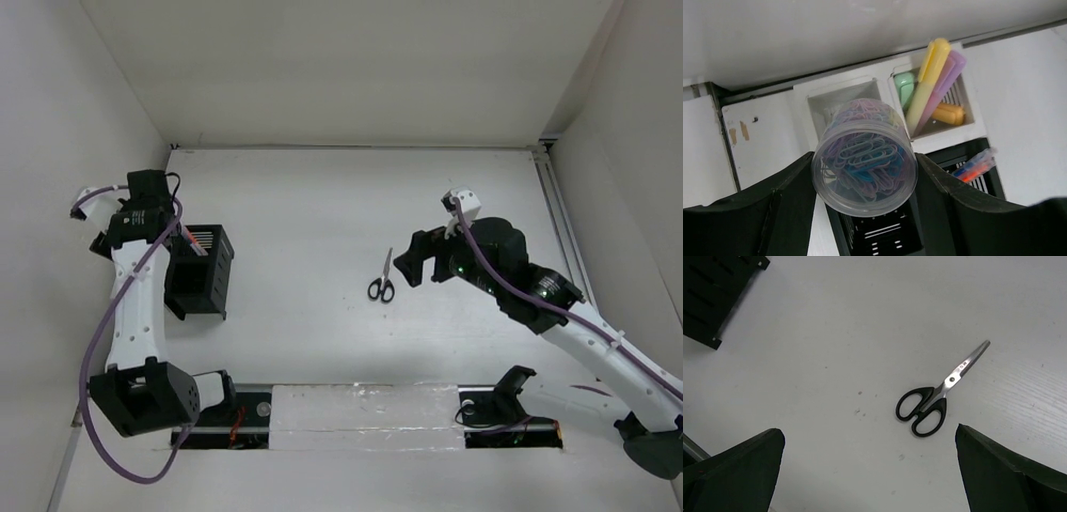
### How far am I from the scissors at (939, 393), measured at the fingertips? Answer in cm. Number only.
26.7

